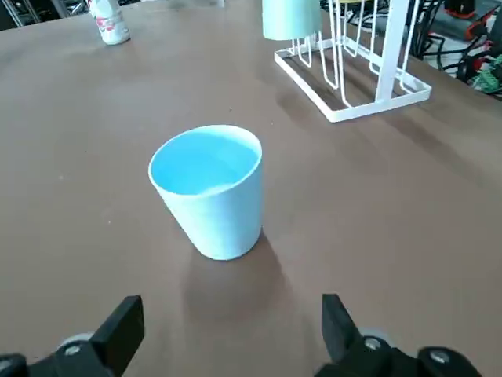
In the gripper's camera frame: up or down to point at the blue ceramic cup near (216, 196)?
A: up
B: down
A
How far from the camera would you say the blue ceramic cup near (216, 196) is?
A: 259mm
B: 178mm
B
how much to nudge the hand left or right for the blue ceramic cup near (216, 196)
13mm to the left
